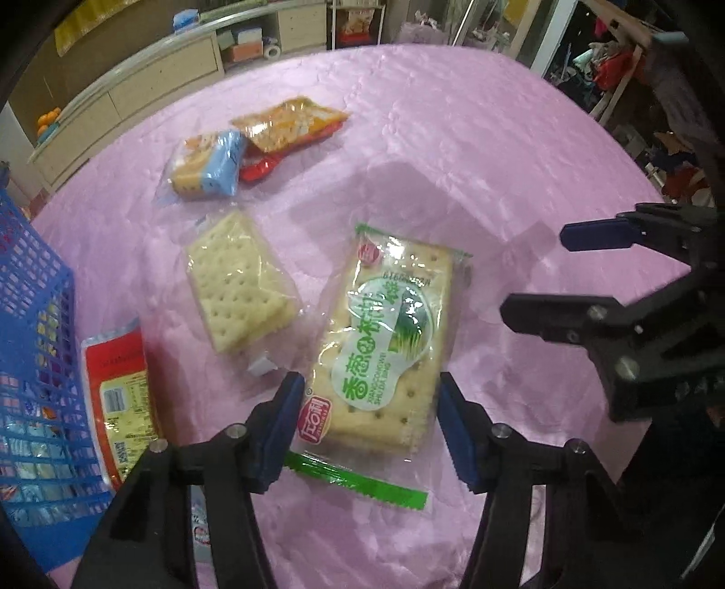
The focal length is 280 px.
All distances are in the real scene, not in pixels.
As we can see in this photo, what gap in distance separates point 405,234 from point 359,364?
0.271 ft

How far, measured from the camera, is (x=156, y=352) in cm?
11.8

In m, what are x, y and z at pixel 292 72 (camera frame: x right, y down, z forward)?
(-0.087, -0.270, 0.232)

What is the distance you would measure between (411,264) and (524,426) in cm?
10.4

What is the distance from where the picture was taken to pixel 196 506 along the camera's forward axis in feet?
0.288

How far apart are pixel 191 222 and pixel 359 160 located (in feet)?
0.393

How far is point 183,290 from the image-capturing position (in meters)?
0.132

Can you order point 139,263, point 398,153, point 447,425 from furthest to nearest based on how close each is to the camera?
point 398,153, point 139,263, point 447,425

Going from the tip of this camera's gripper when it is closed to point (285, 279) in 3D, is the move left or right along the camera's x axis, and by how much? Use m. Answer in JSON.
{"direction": "left", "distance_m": 0.040}

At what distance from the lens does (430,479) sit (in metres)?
0.108

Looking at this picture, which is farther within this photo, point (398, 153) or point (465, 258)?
point (398, 153)

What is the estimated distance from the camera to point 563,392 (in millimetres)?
126

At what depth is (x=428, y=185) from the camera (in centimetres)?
17.0

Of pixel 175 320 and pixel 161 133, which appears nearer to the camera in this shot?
pixel 175 320

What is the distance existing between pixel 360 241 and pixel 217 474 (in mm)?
112

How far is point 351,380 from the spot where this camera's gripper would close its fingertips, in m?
0.029

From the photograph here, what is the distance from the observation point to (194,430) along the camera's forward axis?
106 mm

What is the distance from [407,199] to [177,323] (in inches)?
6.04

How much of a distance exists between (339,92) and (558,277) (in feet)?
0.821

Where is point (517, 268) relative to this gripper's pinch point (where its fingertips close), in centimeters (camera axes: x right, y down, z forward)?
(9.2, -5.6, 2.1)

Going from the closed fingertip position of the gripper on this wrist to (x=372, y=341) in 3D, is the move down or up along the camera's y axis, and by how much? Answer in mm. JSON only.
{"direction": "up", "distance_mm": 20}

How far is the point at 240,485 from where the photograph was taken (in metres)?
0.053

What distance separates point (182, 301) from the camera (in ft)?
0.425

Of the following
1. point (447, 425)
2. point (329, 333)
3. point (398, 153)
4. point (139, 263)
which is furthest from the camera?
point (398, 153)

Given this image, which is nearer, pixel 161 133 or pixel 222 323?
pixel 222 323

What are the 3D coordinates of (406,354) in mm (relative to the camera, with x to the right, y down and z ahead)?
(15, 20, 107)

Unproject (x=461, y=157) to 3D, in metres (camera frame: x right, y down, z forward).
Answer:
(0.074, -0.113, 0.185)
